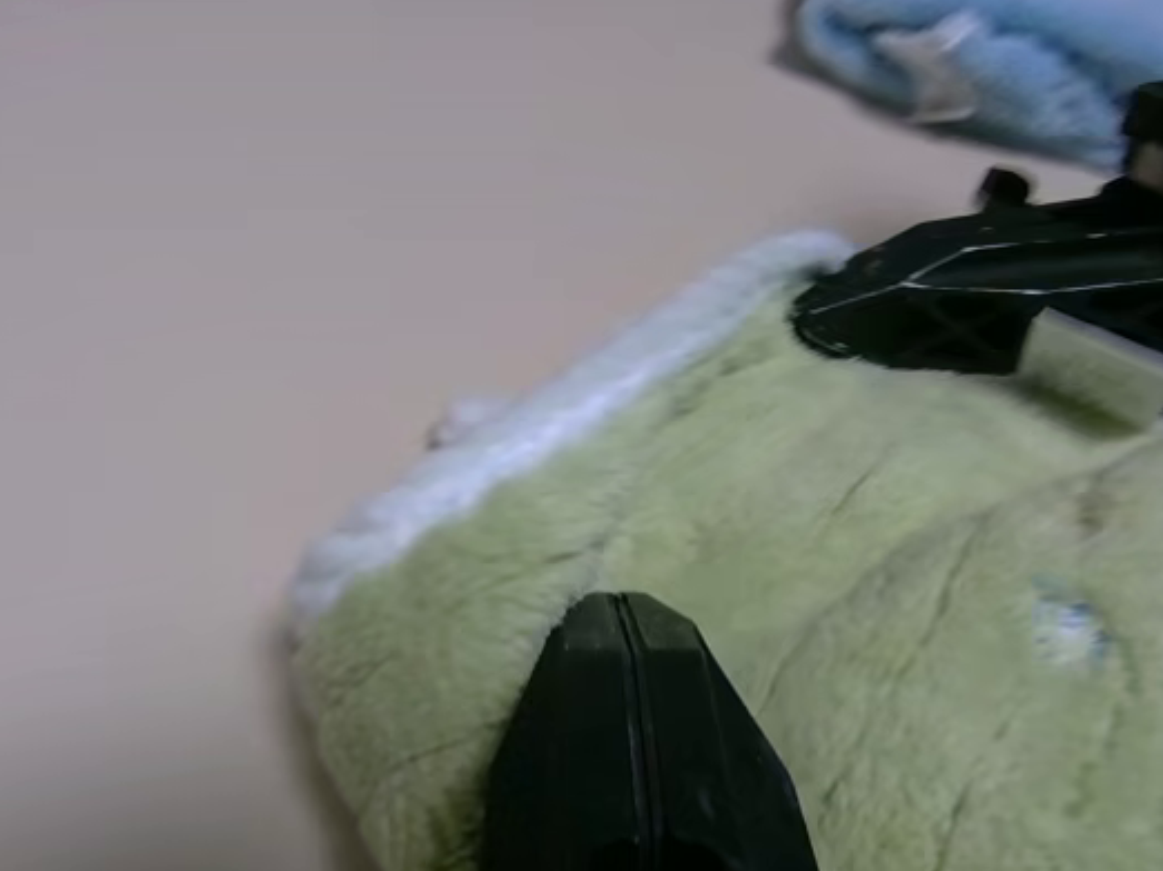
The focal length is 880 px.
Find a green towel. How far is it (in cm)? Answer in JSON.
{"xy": [965, 593], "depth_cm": 15.9}
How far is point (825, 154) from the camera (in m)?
0.285
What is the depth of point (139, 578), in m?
0.147
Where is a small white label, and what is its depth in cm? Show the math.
Pixel: (1074, 359)
Edge pixels: (1089, 404), (1115, 338)
Size in pixels = sqrt((1115 - 1089)^2 + (404 - 338)^2) = 71 px
True size: about 1.3 cm
Distance = focal length * true size / size in pixels = 880 * 1.3 / 71 = 16.1 cm
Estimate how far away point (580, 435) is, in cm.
18.1
